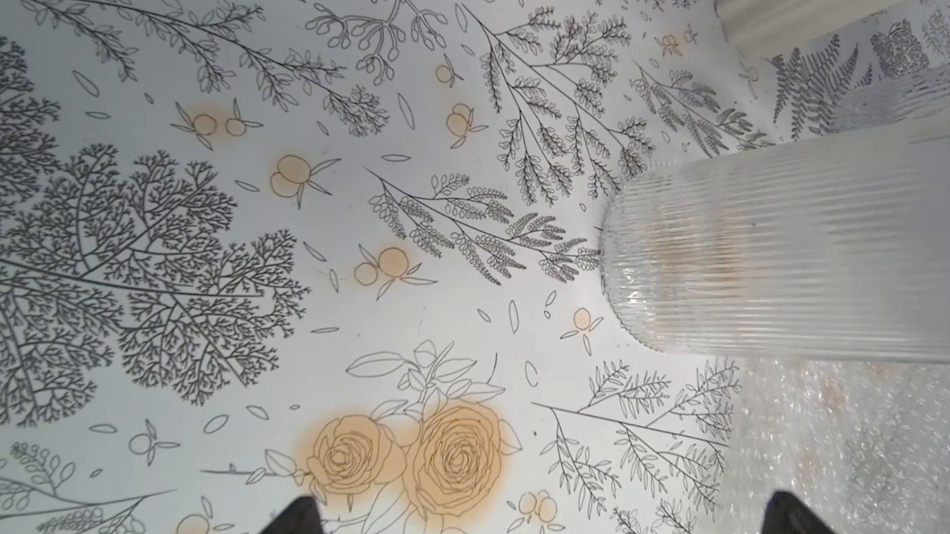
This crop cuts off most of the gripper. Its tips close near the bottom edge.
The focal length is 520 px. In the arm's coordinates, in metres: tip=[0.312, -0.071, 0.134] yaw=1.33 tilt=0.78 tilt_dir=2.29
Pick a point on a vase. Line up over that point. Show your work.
Vase: at (829, 259)
Spot straight below the gripper: (385, 407)
Error right in the image ≈ 0.115 m
Error up in the image ≈ 0.050 m
Image right, in the arm's axes = (cos(yaw), sin(yaw)) = (cos(1.33), sin(1.33)) = (0.238, 0.971)
Image up, in the arm's axes = (-sin(yaw), cos(yaw)) = (-0.971, 0.238)
Move = error right * image right + error up * image up = 0.115 * (0.238, 0.971) + 0.050 * (-0.971, 0.238) = (-0.021, 0.124) m
Target = tip + move = (0.312, -0.071) + (-0.021, 0.124) = (0.291, 0.053) m
Length of the move = sqrt((-0.021)^2 + 0.124^2) = 0.126 m
Lined up to begin with (within 0.02 m)? 0.126 >= 0.02, so no
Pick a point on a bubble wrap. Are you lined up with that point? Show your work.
Bubble wrap: at (948, 525)
Spot straight below the gripper: (385, 407)
Error right in the image ≈ 0.384 m
Error up in the image ≈ -0.105 m
Image right, in the arm's axes = (cos(yaw), sin(yaw)) = (cos(1.33), sin(1.33)) = (0.238, 0.971)
Image up, in the arm's axes = (-sin(yaw), cos(yaw)) = (-0.971, 0.238)
Move = error right * image right + error up * image up = 0.384 * (0.238, 0.971) + (-0.105) * (-0.971, 0.238) = (0.193, 0.348) m
Target = tip + move = (0.312, -0.071) + (0.193, 0.348) = (0.505, 0.277) m
Length of the move = sqrt(0.193^2 + 0.348^2) = 0.398 m
Lined up (within 0.02 m)? 0.398 >= 0.02, so no
